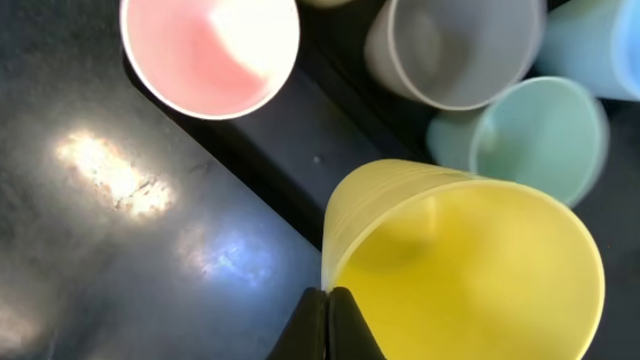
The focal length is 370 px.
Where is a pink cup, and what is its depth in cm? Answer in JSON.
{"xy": [211, 40], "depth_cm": 23.4}
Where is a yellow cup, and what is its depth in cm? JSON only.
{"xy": [460, 255], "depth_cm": 15.8}
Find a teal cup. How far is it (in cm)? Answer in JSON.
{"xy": [557, 141], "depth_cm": 22.0}
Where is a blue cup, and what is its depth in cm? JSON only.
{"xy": [610, 48], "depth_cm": 26.2}
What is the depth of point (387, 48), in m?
0.198
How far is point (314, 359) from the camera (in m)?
0.065
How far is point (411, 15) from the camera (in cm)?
26.2
